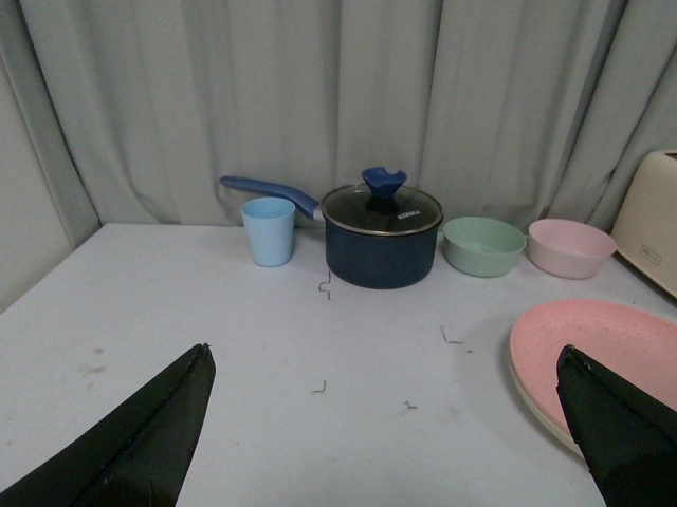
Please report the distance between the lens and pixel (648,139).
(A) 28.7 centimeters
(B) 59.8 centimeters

B

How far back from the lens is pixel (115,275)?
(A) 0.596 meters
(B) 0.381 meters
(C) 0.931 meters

A

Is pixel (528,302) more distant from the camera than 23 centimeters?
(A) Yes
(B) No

A

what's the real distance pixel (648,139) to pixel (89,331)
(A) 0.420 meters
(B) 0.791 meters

B

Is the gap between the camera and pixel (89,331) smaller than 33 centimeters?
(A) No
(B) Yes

A

